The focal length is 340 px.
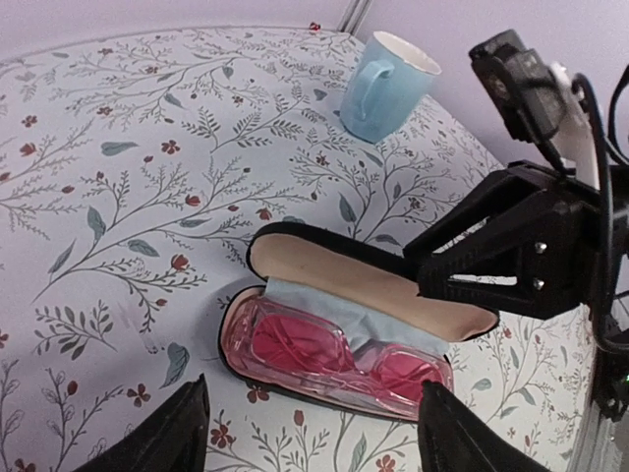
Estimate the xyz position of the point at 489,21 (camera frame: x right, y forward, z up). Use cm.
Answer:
(31.9, 46.1, 37.7)

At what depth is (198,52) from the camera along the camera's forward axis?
363 millimetres

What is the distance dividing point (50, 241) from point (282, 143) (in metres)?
0.220

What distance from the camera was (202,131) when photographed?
0.931 ft

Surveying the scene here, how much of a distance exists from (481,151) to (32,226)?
0.595 meters

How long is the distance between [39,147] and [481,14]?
67.3 cm

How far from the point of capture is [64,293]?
161 millimetres

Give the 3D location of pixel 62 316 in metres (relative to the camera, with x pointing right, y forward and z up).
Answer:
(-0.145, 0.153, -0.049)

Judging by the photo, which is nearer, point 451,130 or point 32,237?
point 32,237

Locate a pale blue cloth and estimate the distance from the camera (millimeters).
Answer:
[295,295], 189 millimeters

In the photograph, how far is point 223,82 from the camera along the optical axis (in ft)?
1.121

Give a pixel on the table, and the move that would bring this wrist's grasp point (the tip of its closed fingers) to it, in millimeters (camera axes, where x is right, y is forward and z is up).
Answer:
(118, 177), offset (-146, 128, 92)

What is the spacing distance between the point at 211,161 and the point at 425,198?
225mm

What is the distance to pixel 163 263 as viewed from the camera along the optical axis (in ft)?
0.657

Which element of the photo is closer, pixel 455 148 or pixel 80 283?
pixel 80 283

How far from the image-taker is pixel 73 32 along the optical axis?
30.2cm

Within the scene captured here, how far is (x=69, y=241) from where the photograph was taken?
17.9 cm

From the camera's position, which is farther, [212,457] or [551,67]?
[212,457]

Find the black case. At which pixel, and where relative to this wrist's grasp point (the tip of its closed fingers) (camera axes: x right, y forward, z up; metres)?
(324, 264), offset (0.006, 0.083, 0.035)

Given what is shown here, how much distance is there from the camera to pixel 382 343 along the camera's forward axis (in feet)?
0.640
